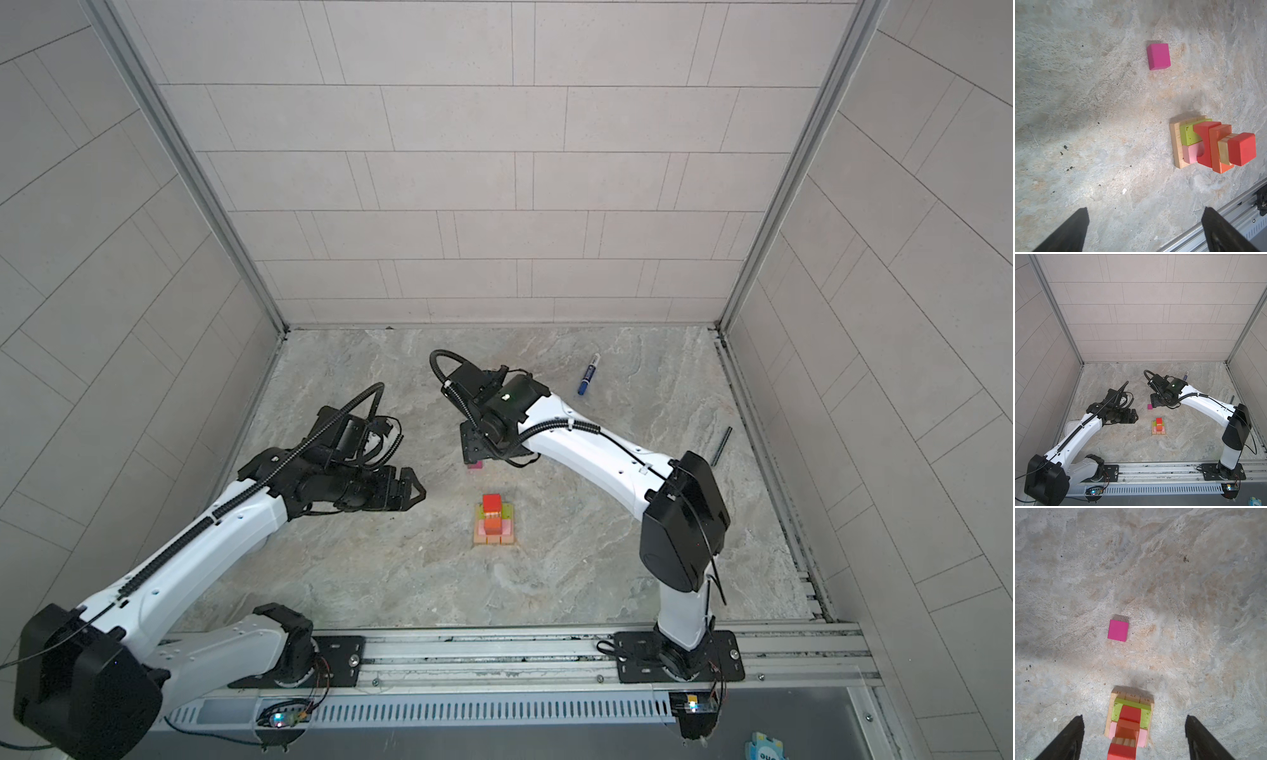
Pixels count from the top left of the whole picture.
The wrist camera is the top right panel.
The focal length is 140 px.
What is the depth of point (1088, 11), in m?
0.175
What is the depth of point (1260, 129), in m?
0.362
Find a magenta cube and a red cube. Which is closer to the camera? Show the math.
Magenta cube: at (1158, 56), depth ≈ 20.5 cm
Red cube: at (1242, 149), depth ≈ 16.4 cm
Compare the depths: 16.4 < 20.5
Answer: red cube
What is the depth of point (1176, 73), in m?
0.238
